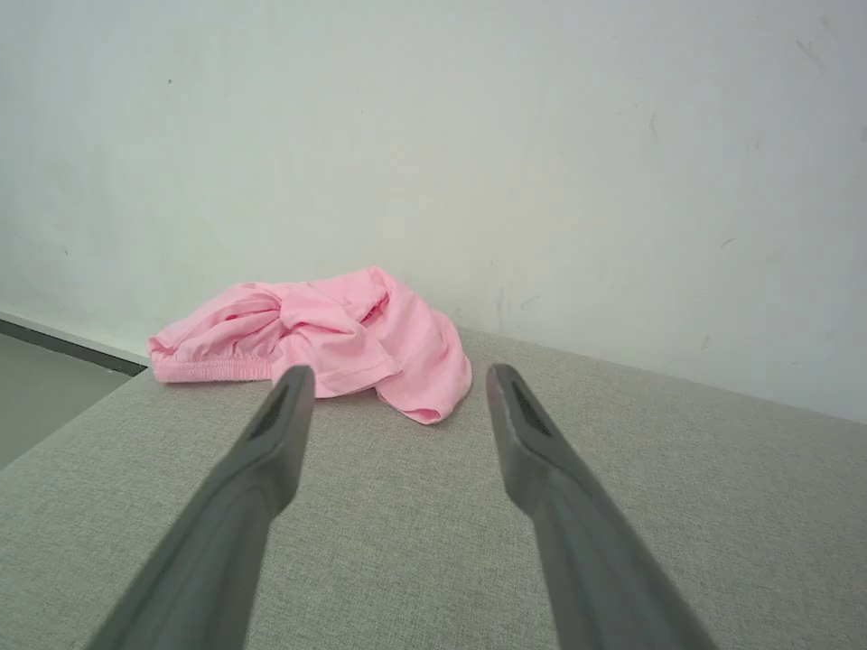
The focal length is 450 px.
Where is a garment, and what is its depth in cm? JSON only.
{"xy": [349, 323], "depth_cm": 35.8}
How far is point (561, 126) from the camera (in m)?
0.51
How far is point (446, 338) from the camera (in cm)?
40.7
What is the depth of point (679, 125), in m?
0.47
